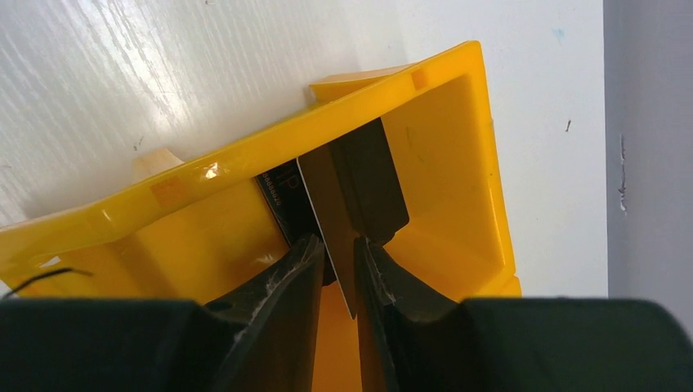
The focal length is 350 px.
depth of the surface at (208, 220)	16.9 centimeters
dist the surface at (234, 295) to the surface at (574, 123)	37.2 centimeters
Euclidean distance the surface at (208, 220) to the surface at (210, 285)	3.4 centimeters
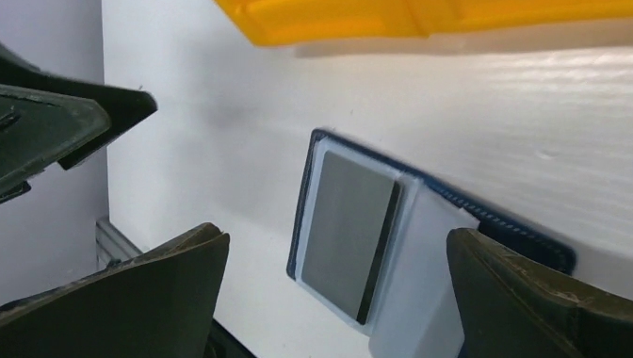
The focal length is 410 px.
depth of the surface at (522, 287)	8.6 centimeters
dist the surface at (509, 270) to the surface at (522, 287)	0.9 centimeters
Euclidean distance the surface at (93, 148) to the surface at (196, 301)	20.0 centimeters
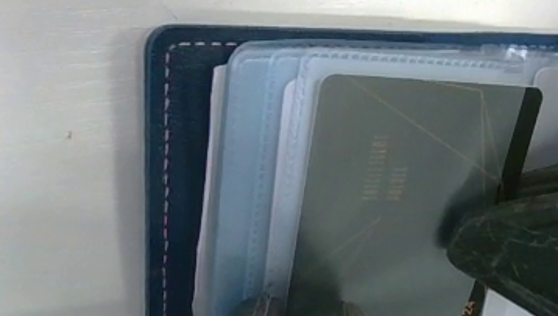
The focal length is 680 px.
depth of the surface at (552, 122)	16.6 centimeters
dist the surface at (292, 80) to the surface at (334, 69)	0.9 centimeters
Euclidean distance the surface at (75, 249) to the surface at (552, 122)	11.6 centimeters
